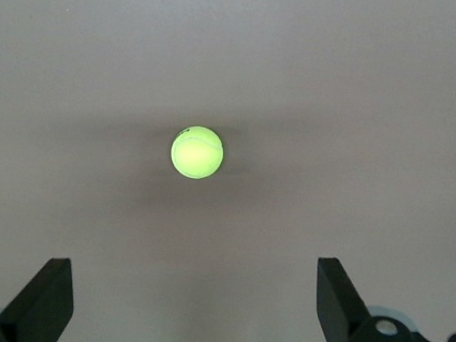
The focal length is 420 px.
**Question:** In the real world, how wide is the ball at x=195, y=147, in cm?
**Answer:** 6.4 cm

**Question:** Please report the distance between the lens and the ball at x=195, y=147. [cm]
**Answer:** 50.5 cm

